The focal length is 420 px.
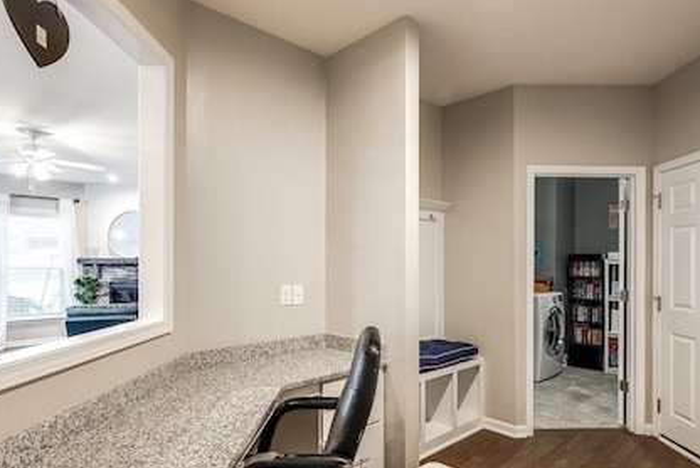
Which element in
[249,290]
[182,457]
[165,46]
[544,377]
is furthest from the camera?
[544,377]

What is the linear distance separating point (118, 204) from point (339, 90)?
5.73 metres

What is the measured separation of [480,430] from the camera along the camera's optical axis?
322 centimetres

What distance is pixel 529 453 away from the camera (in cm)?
277

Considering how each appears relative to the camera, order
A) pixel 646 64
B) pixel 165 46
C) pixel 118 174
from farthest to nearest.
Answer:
pixel 118 174
pixel 646 64
pixel 165 46

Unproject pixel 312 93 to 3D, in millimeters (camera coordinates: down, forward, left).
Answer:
(-889, 2814, 237)

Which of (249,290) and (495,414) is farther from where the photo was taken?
(495,414)

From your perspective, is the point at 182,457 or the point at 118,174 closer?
the point at 182,457

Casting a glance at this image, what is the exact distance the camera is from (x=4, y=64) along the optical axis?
2.97 meters

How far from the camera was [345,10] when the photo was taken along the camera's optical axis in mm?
2397

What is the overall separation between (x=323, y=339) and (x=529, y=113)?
89.8 inches

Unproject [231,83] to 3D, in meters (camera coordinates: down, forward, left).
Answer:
(-0.82, 2.45, 0.65)

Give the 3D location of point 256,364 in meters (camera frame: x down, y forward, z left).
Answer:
(0.71, 2.27, 0.50)

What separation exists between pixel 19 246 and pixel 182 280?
227 inches

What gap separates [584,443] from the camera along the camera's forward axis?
288 centimetres

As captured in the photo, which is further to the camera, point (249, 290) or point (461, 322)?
point (461, 322)

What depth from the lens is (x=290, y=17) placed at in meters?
2.47

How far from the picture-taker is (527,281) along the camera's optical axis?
10.4 ft

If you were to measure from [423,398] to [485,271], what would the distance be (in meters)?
1.14

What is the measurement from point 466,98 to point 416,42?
4.05ft

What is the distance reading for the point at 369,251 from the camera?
2.48 metres

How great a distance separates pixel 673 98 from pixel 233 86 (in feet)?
9.72

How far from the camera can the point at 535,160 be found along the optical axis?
3.23 m
